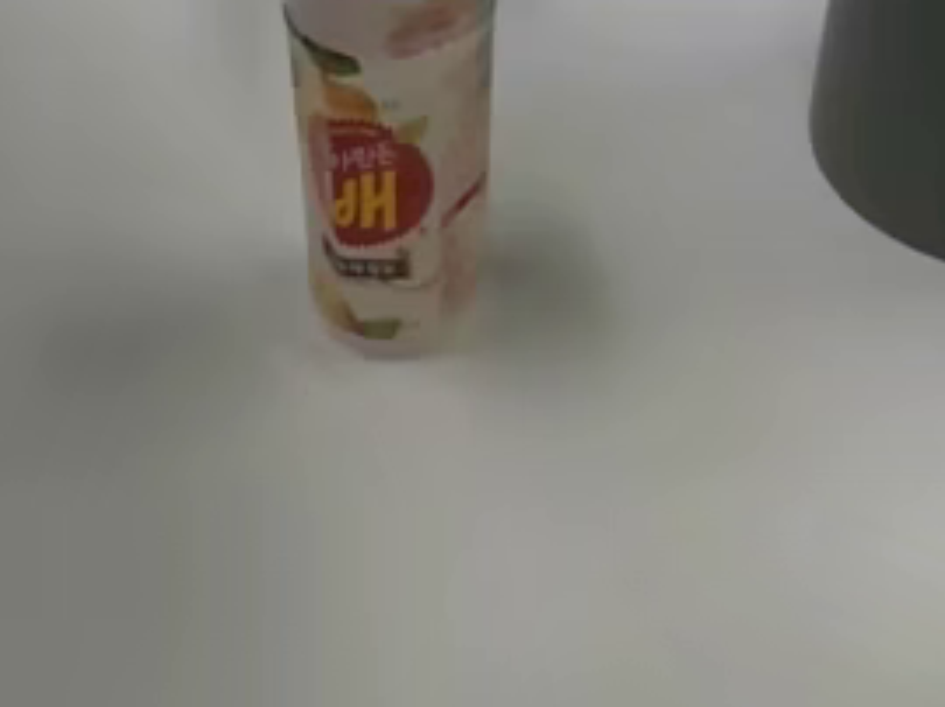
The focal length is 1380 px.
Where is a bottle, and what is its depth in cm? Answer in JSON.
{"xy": [386, 106], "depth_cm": 41.2}
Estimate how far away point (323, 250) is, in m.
0.469
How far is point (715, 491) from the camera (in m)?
0.475
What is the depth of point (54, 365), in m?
0.510
